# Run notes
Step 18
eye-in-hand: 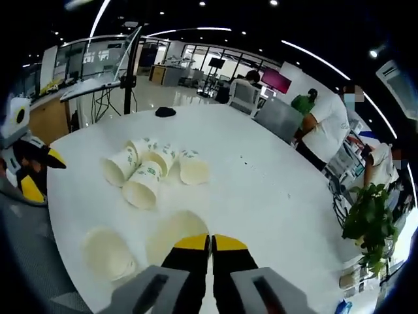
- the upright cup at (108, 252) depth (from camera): 0.15 meters.
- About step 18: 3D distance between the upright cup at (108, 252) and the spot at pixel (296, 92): 4.50 meters.
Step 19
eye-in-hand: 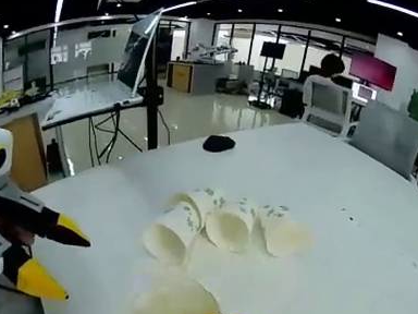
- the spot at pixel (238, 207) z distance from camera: 0.34 meters.
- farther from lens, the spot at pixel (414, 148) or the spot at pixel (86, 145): The spot at pixel (86, 145).
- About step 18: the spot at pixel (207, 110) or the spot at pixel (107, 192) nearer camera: The spot at pixel (107, 192).
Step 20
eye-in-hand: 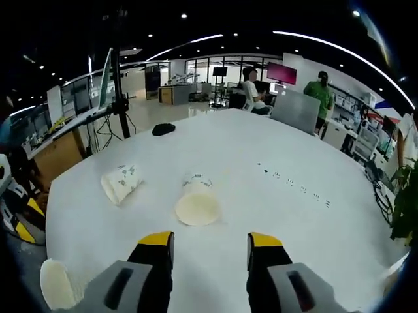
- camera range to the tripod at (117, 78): 0.42 meters.
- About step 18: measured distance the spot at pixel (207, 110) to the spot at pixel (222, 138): 0.34 meters.
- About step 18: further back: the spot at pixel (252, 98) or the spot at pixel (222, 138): The spot at pixel (252, 98).
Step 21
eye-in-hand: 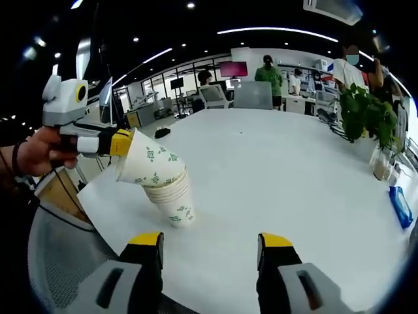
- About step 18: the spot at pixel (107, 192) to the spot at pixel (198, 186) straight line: 0.23 meters.
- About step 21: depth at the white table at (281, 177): 0.32 meters.
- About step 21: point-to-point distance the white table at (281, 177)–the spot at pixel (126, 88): 7.01 meters.
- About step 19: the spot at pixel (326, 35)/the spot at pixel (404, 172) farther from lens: The spot at pixel (326, 35).
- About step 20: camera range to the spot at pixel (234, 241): 0.20 meters.
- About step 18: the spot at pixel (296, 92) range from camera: 2.94 meters.
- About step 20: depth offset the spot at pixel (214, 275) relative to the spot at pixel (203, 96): -4.61 meters.
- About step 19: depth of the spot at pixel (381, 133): 1.19 meters.
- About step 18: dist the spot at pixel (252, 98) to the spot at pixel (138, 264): 2.08 meters.
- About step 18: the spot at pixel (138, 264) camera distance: 0.17 meters.
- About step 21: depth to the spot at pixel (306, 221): 0.20 meters.
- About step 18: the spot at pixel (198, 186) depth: 0.35 meters.
